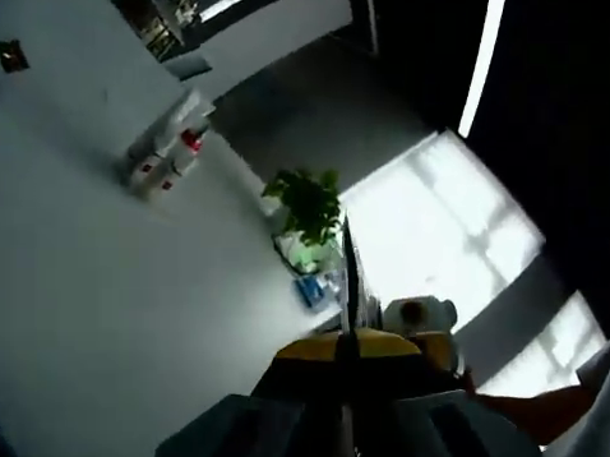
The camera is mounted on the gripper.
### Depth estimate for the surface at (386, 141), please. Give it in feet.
9.1 feet.

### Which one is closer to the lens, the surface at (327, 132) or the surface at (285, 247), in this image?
The surface at (285, 247).

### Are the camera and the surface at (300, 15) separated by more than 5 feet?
Yes.

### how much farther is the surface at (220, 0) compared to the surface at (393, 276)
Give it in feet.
5.5 feet.

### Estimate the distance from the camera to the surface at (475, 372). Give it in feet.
6.3 feet.

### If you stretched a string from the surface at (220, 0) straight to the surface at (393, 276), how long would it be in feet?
20.4 feet.

